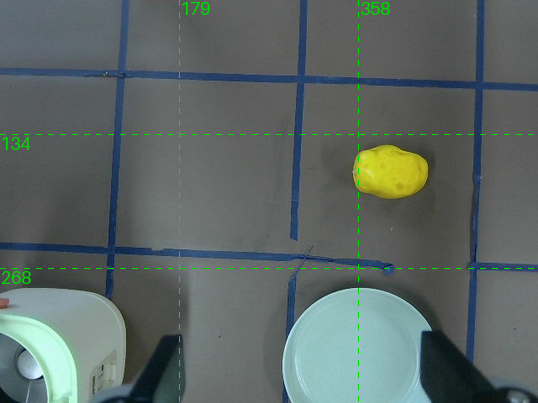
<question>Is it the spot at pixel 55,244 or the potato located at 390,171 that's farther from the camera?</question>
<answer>spot at pixel 55,244</answer>
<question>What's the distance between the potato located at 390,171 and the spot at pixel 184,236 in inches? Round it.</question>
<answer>11</answer>
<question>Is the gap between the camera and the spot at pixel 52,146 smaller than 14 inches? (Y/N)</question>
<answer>N.</answer>
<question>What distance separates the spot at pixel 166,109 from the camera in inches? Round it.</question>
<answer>21</answer>
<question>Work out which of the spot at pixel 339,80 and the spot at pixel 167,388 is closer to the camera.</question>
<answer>spot at pixel 167,388</answer>
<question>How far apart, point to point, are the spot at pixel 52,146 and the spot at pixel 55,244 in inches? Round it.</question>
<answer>5</answer>
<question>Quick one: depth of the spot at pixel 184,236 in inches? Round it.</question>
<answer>21</answer>
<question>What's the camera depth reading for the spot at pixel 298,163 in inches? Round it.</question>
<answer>20</answer>
